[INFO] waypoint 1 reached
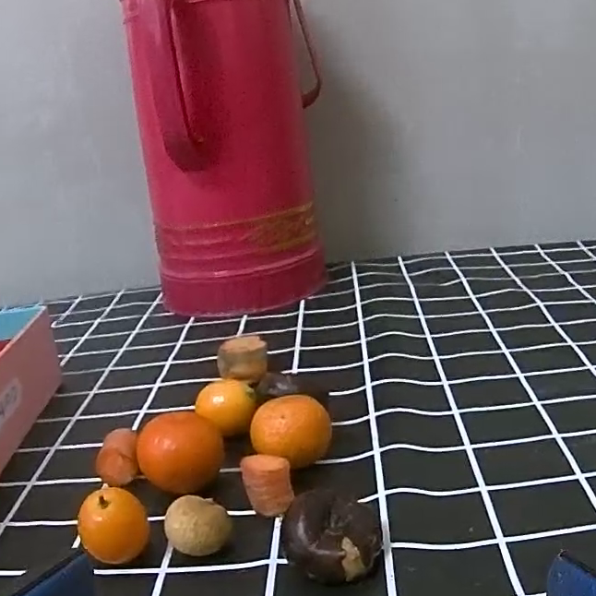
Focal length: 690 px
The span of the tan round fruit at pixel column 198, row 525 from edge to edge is 29 mm.
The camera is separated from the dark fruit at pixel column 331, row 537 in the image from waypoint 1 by 249 mm.
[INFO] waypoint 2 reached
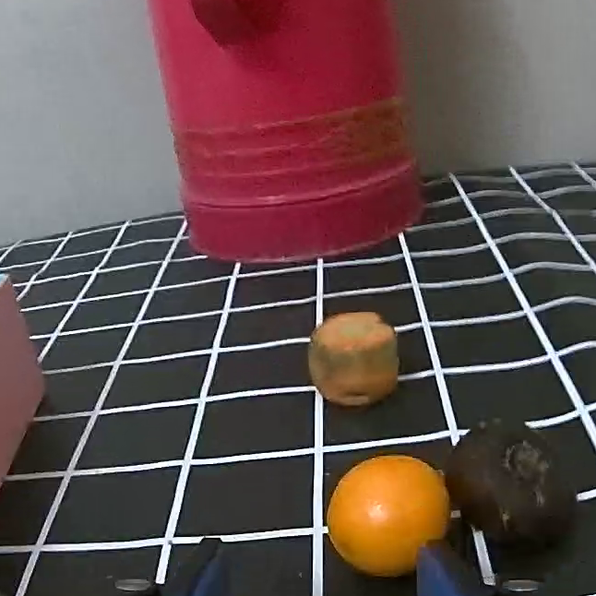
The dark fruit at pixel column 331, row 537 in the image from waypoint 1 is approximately 40 mm in width.
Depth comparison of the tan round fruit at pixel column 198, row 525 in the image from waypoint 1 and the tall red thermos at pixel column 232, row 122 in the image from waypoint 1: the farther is the tall red thermos.
